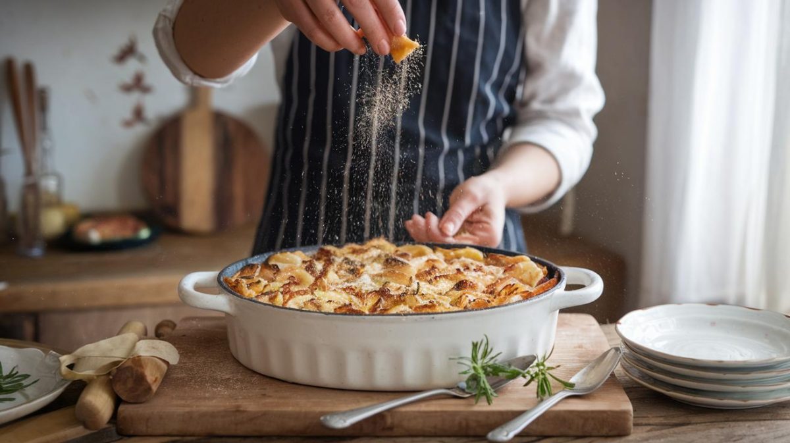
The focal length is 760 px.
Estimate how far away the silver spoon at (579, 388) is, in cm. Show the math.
Edge pixels: (493, 442), (622, 351)
Physical size parallel to the image plane ≈ 17.5 cm
Size in pixels = √((622 - 493)² + (442 - 351)²) = 158 px
Distance = focal length × physical size / size in pixels = 760 × 17.5 / 158 = 84.2 cm
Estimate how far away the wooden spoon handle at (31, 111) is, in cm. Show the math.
Edge pixels: (29, 61), (32, 174)
Physical size parallel to the image plane ≈ 36.3 cm
Size in pixels = √((32 - 29)² + (174 - 61)²) = 113 px
Distance = focal length × physical size / size in pixels = 760 × 36.3 / 113 = 244.1 cm
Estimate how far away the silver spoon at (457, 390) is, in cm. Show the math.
Edge pixels: (321, 423), (537, 358)
Physical size parallel to the image plane ≈ 23.5 cm
Size in pixels = √((537 - 321)² + (423 - 358)²) = 226 px
Distance = focal length × physical size / size in pixels = 760 × 23.5 / 226 = 79.0 cm
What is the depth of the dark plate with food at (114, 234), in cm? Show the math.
Edge pixels: (60, 238), (159, 233)
Physical size parallel to the image plane ≈ 30.5 cm
Size in pixels = √((159 - 60)² + (238 - 233)²) = 99 px
Distance = focal length × physical size / size in pixels = 760 × 30.5 / 99 = 234.1 cm
